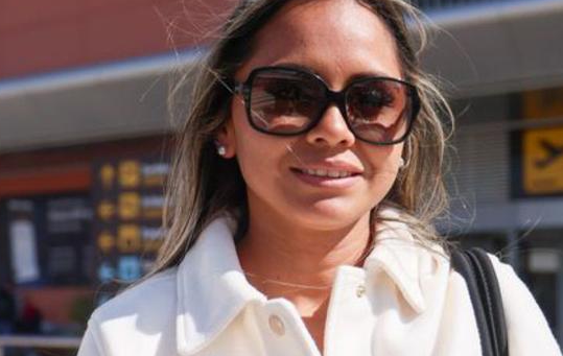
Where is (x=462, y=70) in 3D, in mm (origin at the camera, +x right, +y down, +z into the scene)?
(2250, -1340, 15507)

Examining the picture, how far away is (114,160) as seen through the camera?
49.9 feet

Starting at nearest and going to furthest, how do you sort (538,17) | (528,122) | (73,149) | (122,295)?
(122,295)
(538,17)
(528,122)
(73,149)

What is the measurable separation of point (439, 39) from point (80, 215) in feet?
29.1

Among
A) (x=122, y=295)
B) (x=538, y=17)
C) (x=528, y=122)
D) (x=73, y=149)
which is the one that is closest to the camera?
(x=122, y=295)

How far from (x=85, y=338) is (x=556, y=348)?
0.63 meters

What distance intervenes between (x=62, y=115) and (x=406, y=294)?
734 inches

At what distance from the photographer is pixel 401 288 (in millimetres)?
1644

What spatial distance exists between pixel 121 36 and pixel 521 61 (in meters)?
7.44

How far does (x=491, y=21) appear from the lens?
14840 millimetres

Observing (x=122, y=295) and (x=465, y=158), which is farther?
(x=465, y=158)

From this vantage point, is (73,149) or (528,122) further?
(73,149)

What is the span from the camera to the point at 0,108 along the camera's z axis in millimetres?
20366

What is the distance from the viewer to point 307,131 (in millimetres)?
1698

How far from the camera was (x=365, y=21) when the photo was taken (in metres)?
1.74

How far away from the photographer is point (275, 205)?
5.64 ft

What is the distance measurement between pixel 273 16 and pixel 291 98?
0.42 feet

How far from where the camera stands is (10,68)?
71.2 feet

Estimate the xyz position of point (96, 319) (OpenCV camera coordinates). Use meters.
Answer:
(-0.24, 0.18, 1.65)

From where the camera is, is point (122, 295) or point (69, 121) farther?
point (69, 121)

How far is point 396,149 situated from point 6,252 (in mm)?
21710

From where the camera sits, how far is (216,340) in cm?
161

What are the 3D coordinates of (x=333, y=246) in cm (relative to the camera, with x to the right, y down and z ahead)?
(7, 10, 175)
